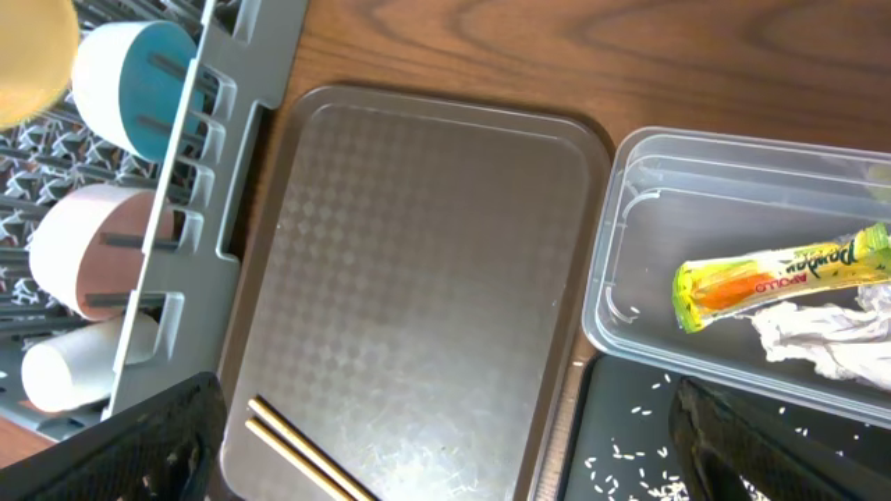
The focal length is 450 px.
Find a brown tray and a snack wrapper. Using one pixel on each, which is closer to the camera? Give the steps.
Brown tray: at (409, 301), depth ≈ 39.3 cm
Snack wrapper: at (726, 285), depth ≈ 30.5 cm
Depths: 30.5 < 39.3
Closer: snack wrapper
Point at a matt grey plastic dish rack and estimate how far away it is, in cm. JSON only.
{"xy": [245, 54], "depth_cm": 39.6}
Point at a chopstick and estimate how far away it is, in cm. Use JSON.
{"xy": [288, 433], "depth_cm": 41.0}
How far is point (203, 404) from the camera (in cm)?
8.3
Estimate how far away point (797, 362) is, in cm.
30.7
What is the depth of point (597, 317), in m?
0.342
